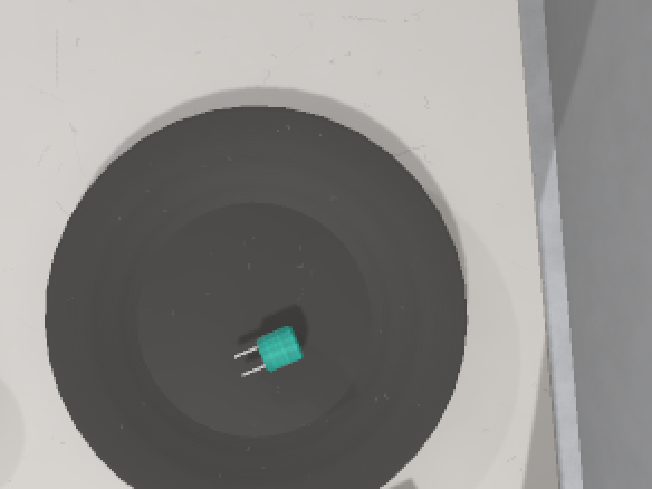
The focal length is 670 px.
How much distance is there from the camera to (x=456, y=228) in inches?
17.95

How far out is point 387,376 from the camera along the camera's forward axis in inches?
17.25

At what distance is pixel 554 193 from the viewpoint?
123.7 centimetres

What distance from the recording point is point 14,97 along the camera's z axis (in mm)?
441

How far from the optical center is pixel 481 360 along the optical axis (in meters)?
0.452

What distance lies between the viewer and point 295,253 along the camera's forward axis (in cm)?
44.4

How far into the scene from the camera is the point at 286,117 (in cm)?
43.2

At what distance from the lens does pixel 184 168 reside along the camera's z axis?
0.433m

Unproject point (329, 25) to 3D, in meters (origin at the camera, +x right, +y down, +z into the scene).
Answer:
(-0.001, -0.136, 0.458)

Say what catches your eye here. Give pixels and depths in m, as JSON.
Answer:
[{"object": "plug", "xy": [275, 349], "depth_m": 0.414}, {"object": "plate", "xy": [233, 275], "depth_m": 0.440}]
